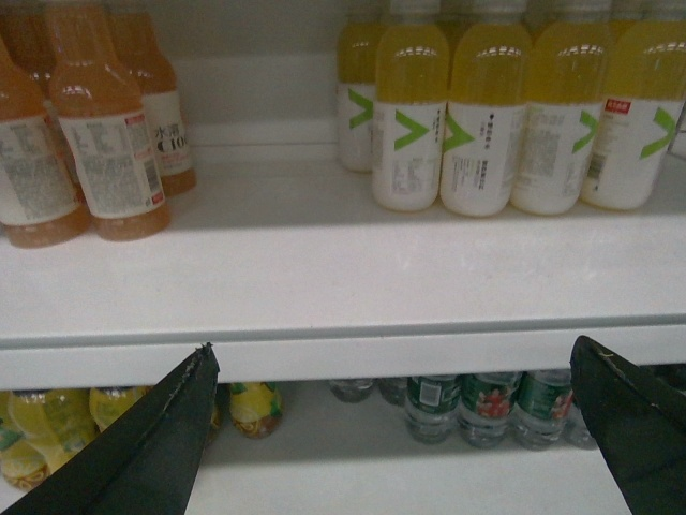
**Depth reading at the surface at [80, 17]?
a) 155 mm
b) 41 mm
c) 80 mm
d) 302 mm**
d)

**Which one is closer to the lens, the surface at [128, 260] or the surface at [357, 414], in this image?
a) the surface at [128, 260]
b) the surface at [357, 414]**
a)

**Guess how far the surface at [632, 445] is from the lens.
a) 82 mm
b) 133 mm**
a)

**How far off is the surface at [478, 152] from whoever took this picture?
a) 565 mm
b) 362 mm**
b)

